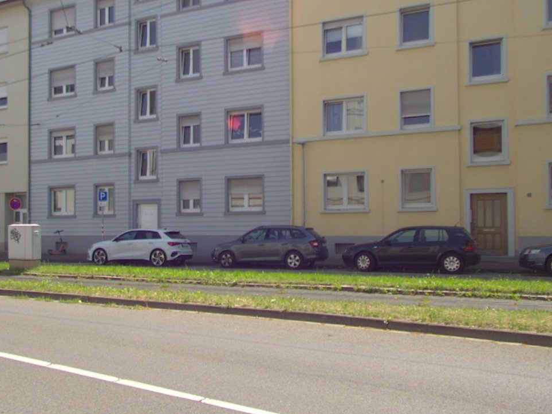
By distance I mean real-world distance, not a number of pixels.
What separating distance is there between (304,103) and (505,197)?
8247 mm

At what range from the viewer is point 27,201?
1141 inches

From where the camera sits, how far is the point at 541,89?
21.1 meters

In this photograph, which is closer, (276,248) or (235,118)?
(276,248)

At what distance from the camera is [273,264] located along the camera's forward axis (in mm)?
19641

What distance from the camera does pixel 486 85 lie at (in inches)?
858

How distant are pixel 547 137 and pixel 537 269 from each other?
6096 mm

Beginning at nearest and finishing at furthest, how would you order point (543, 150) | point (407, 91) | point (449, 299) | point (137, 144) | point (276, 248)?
point (449, 299), point (276, 248), point (543, 150), point (407, 91), point (137, 144)

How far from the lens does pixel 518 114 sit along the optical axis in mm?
21349

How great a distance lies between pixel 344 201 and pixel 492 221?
5317 mm

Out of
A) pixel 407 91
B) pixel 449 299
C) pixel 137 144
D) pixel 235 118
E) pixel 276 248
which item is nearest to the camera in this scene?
pixel 449 299

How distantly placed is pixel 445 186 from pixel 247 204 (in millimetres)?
10748

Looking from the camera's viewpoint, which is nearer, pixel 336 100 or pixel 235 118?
pixel 336 100

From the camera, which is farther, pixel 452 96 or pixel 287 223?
pixel 287 223

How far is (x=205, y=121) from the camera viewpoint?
83.6 ft

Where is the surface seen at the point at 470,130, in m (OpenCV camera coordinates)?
(6.93, -2.69, 21.94)

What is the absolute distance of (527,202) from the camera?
2113cm

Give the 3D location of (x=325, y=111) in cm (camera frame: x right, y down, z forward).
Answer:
(195, -380, 2395)

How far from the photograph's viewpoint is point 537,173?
68.9ft

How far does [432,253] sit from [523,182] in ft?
18.3

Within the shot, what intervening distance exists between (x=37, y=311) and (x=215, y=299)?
11.2ft

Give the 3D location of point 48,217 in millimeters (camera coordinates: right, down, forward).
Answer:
(-11826, 551, 28446)

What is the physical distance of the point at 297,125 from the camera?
78.7 feet
